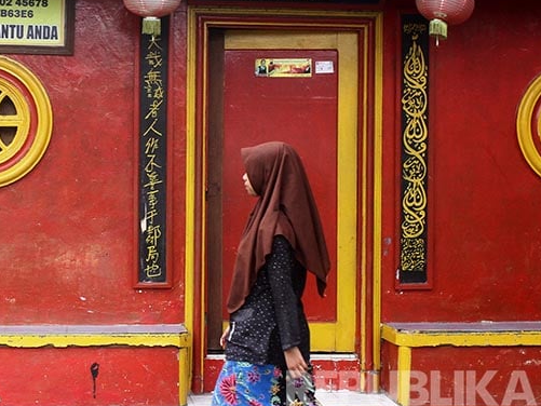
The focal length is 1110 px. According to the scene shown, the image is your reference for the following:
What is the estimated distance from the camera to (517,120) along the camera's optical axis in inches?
279

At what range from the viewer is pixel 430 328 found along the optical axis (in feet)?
22.5

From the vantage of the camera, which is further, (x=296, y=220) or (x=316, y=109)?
(x=316, y=109)

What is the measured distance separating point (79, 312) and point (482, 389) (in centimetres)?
250

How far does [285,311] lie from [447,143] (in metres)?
2.44

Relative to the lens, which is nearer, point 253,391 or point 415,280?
point 253,391

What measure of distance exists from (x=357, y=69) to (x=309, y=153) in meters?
0.62

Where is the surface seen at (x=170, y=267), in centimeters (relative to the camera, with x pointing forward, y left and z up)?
(683, 62, -40)

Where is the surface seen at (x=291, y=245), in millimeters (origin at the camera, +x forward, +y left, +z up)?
(5049, -93, -194)

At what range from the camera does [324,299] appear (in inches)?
283

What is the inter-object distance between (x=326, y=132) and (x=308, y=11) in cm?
77

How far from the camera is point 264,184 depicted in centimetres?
509

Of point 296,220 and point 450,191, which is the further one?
point 450,191

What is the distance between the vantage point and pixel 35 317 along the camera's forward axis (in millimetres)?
6754

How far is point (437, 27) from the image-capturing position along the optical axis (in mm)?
6765

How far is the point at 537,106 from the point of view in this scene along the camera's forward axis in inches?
280

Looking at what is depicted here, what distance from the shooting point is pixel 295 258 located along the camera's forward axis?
512 cm

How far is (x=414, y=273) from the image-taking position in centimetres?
702

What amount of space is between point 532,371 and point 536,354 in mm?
108

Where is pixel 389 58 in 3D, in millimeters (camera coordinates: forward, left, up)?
(7027, -744, 904)

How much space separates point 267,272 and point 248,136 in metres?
2.16
